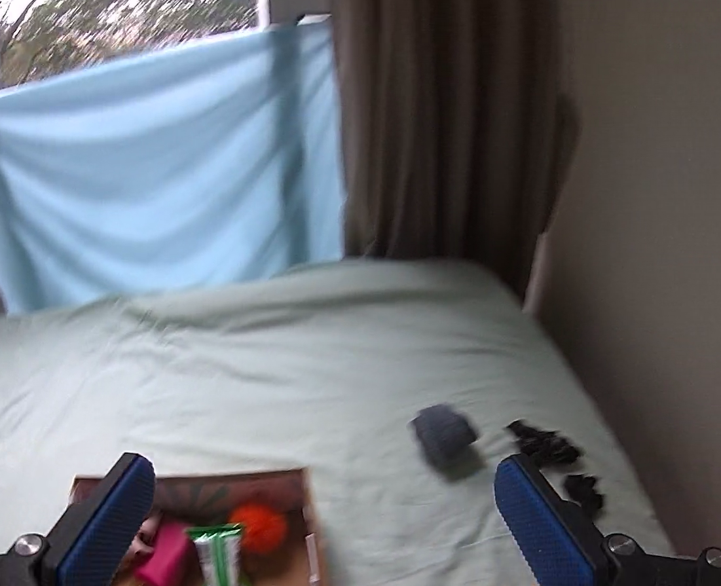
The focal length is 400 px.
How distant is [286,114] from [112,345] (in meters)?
0.705

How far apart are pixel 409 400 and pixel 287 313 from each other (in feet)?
1.024

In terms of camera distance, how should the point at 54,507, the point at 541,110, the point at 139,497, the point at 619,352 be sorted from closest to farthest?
the point at 139,497, the point at 54,507, the point at 619,352, the point at 541,110

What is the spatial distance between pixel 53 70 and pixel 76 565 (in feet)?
4.096

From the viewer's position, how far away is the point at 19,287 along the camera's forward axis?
0.989 meters

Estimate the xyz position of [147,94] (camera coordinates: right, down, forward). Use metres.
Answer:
(-0.525, -0.533, 0.844)

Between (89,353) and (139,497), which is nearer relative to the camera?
(139,497)

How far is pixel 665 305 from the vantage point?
0.613m

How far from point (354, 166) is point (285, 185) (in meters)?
0.278

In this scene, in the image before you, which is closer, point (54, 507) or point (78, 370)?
point (54, 507)

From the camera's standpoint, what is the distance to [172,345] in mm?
742

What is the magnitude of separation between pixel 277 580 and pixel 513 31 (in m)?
1.139

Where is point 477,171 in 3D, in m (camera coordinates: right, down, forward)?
(0.301, -0.315, 0.978)

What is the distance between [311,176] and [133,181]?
49.3cm

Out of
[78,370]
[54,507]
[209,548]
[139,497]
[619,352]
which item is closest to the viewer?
[139,497]

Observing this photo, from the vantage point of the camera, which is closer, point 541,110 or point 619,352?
point 619,352

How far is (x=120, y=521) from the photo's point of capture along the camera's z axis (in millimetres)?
72

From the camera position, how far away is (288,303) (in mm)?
821

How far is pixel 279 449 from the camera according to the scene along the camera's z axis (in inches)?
22.01

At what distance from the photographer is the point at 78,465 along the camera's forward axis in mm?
492

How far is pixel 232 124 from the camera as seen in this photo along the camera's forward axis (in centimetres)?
94.7

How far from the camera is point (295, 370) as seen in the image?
0.698 metres

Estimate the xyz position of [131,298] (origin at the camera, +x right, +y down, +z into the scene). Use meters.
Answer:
(-0.538, 0.000, 0.849)
